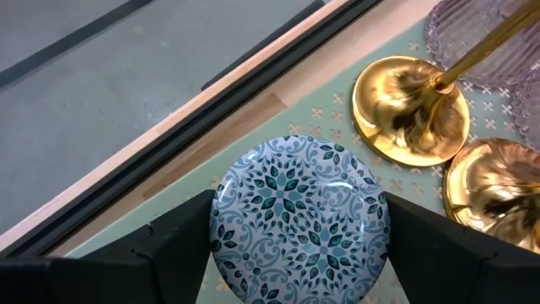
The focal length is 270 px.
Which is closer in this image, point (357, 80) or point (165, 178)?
point (357, 80)

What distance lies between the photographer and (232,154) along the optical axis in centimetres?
13.8

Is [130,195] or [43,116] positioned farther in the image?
[43,116]

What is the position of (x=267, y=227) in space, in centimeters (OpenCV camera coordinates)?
(-0.2, 2.4, 8.9)

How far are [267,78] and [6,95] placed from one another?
4.689 ft

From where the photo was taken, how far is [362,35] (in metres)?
0.333

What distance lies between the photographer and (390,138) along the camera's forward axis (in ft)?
0.456

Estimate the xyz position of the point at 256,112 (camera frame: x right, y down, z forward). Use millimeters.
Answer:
(-17, -45, 292)

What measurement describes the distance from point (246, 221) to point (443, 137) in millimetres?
113

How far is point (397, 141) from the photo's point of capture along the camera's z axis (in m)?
0.139

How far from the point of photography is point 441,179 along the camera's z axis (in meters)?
0.142

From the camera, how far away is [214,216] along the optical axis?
91mm

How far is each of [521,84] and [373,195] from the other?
137mm

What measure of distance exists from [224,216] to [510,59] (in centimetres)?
17.4

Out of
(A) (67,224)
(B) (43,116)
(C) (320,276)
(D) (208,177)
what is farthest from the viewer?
(B) (43,116)

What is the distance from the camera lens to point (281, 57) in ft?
0.976

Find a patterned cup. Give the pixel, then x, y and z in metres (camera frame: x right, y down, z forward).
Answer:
[299, 220], at (0.009, 0.022, 0.090)

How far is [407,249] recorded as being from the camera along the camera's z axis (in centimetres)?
8.4
